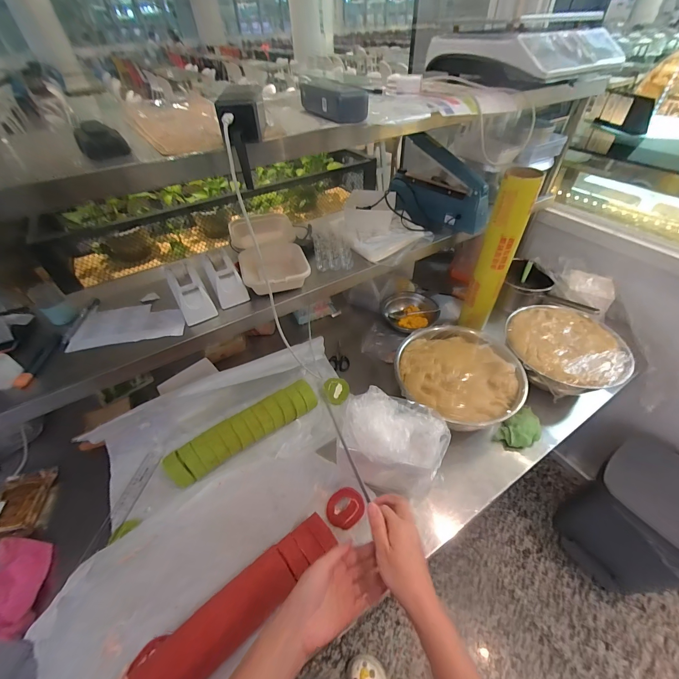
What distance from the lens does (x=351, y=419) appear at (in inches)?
22.55

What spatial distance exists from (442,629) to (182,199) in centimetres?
143.3

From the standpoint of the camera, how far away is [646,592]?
46.93 inches

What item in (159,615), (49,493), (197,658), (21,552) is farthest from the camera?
(49,493)

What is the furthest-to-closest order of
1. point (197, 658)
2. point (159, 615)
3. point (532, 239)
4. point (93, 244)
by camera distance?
point (532, 239) > point (93, 244) > point (159, 615) > point (197, 658)

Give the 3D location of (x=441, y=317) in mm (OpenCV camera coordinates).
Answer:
(350, -74, 1092)

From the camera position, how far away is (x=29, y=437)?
0.782 meters

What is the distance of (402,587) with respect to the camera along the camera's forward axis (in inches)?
15.22

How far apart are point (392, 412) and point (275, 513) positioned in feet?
1.135

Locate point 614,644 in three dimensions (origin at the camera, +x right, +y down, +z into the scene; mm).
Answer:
(951, 1055, 1099)

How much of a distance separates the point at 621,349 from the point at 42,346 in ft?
4.445

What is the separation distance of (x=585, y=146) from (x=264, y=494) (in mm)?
1815

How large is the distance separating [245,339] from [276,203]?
0.599 m

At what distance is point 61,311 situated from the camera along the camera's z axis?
642 millimetres

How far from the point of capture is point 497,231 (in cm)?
78.1

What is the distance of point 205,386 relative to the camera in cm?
74.2

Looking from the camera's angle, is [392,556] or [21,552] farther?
[21,552]

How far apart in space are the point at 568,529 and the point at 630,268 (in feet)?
3.538

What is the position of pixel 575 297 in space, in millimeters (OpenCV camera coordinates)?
(724, -129, 972)

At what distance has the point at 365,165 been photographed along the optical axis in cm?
133.2

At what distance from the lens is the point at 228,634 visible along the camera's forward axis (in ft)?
1.625

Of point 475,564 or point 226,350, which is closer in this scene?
point 226,350

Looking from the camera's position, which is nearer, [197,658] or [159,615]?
[197,658]
